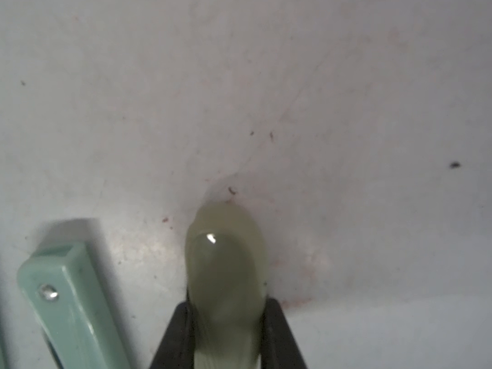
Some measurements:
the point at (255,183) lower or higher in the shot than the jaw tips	higher
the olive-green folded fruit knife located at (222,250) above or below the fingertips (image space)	above
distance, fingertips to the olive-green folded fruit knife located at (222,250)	2.7 centimeters
